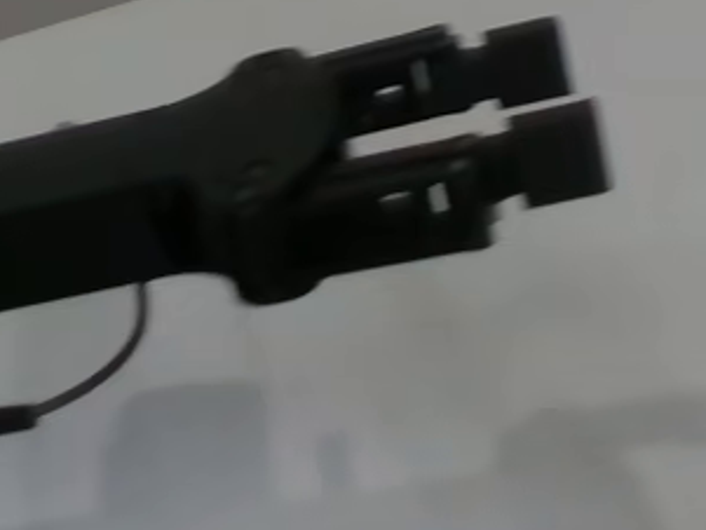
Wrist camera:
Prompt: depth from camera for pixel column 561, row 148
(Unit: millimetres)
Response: The camera is 293 mm from pixel column 561, row 148.

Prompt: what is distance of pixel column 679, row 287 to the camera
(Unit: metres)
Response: 0.477 m from the camera.

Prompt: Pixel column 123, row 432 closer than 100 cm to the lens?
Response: yes

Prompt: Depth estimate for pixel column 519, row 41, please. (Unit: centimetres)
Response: Depth: 34.2 cm.

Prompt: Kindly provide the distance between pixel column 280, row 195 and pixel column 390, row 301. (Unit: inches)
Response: Looks like 8.4 in.

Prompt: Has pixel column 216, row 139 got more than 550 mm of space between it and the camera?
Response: no

